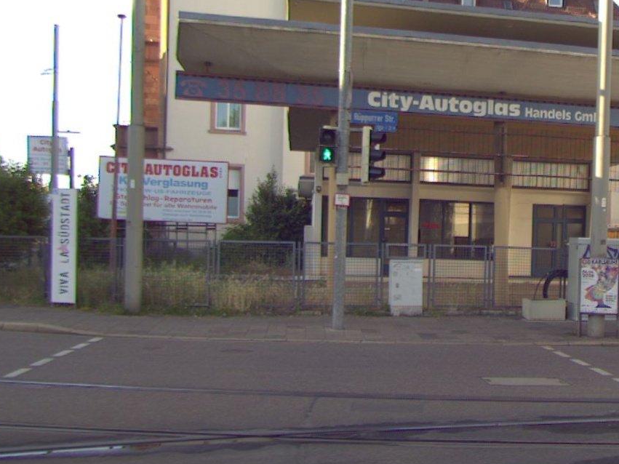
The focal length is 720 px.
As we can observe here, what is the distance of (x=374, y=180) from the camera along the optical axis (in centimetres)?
2513

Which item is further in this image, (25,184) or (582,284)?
(25,184)

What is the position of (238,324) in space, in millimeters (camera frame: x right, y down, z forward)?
(-1011, 1325, 11013)

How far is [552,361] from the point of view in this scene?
8.07m

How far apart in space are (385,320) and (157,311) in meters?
3.73

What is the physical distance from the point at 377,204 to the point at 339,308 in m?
13.9

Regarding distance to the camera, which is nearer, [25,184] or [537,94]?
[537,94]

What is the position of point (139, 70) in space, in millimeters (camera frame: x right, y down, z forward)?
(-2920, -2757, 13618)

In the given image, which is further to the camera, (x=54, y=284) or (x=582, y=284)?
(x=54, y=284)

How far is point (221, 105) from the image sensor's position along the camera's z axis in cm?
3344

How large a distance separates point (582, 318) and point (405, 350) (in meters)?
4.99

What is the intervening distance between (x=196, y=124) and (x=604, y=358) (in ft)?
87.6

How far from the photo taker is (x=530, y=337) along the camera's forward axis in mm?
9898

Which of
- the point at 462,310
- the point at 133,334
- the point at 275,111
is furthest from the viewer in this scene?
the point at 275,111

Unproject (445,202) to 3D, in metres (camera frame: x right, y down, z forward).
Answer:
(5.35, -1.13, 27.73)

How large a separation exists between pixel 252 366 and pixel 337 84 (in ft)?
25.2

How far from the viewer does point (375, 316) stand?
39.2ft

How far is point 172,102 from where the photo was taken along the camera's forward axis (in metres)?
32.9

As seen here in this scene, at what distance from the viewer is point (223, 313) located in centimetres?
1213

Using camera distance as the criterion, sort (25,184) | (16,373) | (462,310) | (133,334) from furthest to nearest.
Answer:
1. (25,184)
2. (462,310)
3. (133,334)
4. (16,373)

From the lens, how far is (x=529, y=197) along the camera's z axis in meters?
25.3

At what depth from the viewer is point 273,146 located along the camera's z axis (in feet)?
108

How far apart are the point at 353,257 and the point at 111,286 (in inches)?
485
